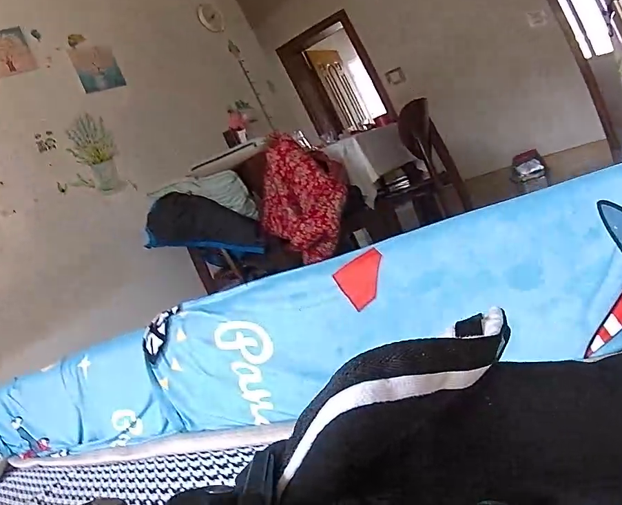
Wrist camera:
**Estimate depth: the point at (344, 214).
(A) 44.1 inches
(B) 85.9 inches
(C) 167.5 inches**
B

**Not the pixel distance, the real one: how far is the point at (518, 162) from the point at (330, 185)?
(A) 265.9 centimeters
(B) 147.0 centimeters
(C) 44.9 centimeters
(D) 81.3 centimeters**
A

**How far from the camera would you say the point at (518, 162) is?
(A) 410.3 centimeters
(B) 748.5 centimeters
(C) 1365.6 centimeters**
A

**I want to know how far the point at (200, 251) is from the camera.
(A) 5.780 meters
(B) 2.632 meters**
B

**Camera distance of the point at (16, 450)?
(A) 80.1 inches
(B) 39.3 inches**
B

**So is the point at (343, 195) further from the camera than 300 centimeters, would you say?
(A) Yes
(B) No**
B

